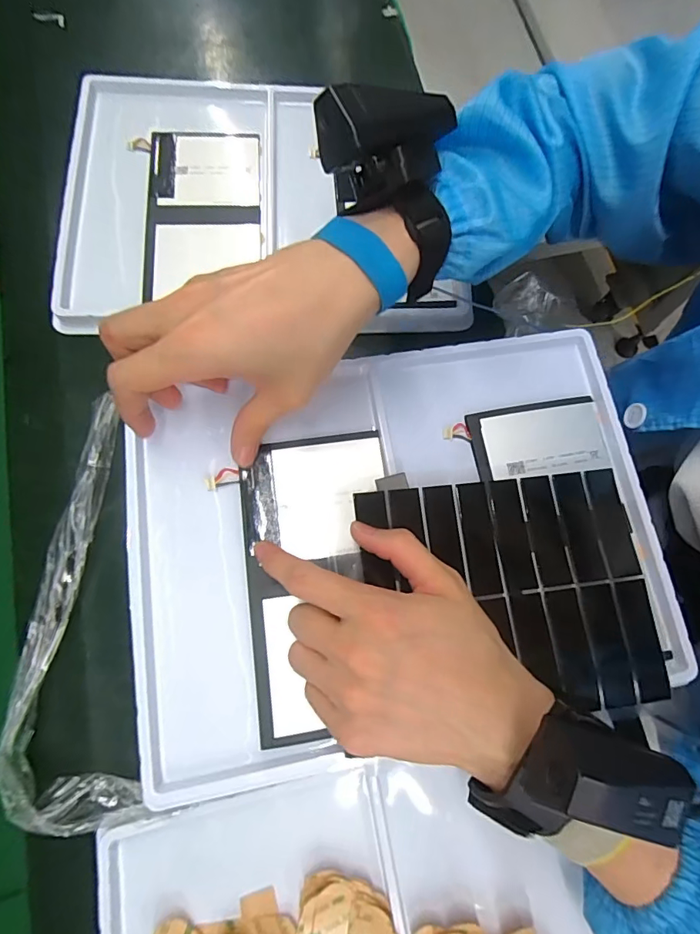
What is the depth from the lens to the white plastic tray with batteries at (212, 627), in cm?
29.7
